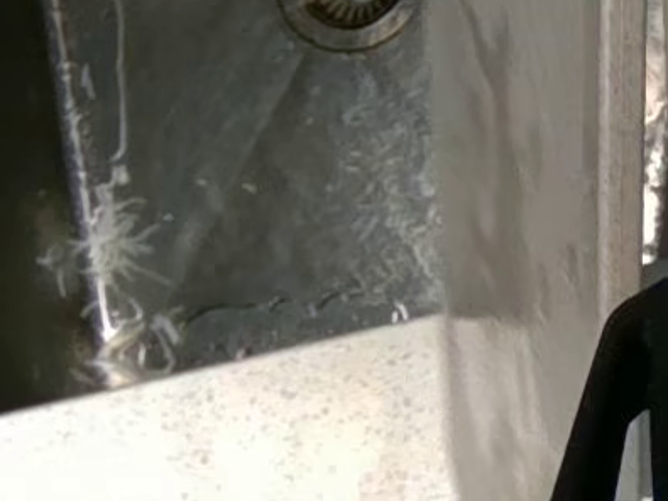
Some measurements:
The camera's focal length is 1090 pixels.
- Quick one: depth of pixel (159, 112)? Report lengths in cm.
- 89.8 cm.
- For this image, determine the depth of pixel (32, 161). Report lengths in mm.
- 882 mm.
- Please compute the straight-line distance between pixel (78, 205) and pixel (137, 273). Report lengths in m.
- 0.071 m.
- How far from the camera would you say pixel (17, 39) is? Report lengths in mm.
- 913 mm.
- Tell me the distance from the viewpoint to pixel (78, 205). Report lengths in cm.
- 90.4 cm.
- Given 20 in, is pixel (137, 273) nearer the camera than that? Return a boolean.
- False
